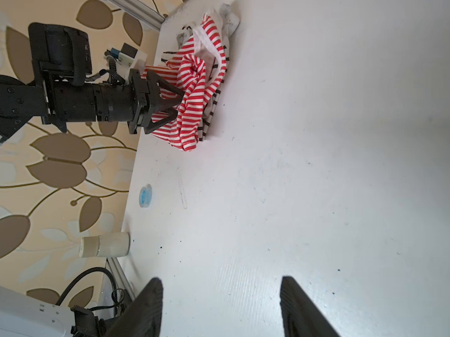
<question>Homework: given the wrist camera view, must the robot's hand move up or down to point directly at the striped cloth at [185, 70]?</question>
<answer>Up.</answer>
<question>Quick one: depth of the striped cloth at [185, 70] in cm?</question>
<answer>About 39.7 cm.</answer>
<question>How far should the hand move laterally to line up with the striped cloth at [185, 70] in cm?</question>
<answer>Left 6.0 cm.</answer>
